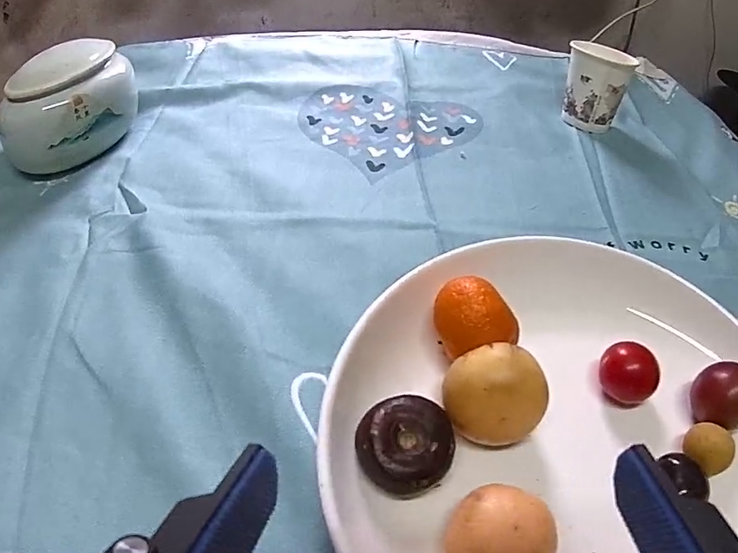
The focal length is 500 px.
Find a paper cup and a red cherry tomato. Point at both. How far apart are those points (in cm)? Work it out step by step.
Paper cup: at (599, 74), depth ≈ 42.8 cm
Red cherry tomato: at (627, 368), depth ≈ 23.7 cm
Gap in the image plane ≈ 26.5 cm
Depth gap = 42.8 - 23.7 = 19.1 cm
Total distance = √(gap in the image plane² + depth gap²) = √(26.5² + 19.1²) = 32.7 cm
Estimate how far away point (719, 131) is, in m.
0.513
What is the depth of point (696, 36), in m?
1.046
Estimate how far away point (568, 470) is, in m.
0.222
